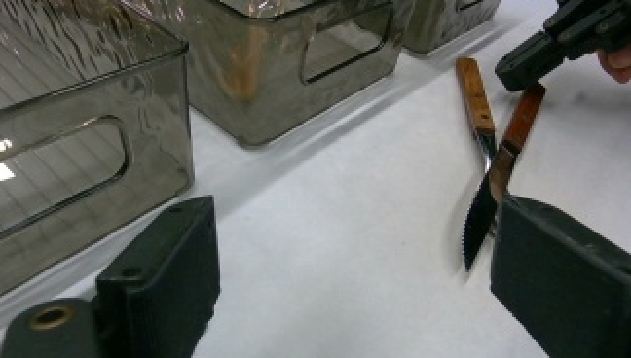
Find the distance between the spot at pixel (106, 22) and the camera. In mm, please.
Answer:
The spot at pixel (106, 22) sits about 202 mm away.
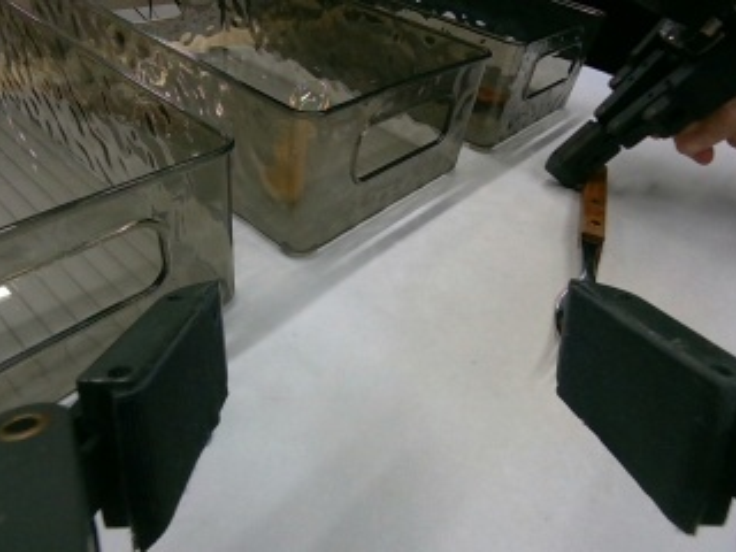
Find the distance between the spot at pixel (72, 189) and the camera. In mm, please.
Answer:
The spot at pixel (72, 189) sits about 262 mm away.
